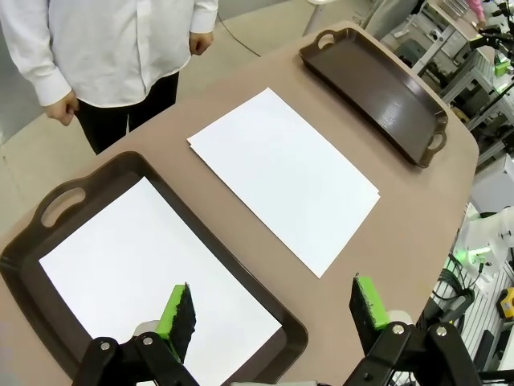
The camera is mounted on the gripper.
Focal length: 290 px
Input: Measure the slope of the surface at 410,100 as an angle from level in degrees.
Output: 3
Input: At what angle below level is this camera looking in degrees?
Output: 62
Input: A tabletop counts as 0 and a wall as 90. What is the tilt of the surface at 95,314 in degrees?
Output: 1
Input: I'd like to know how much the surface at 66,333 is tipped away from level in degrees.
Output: 3
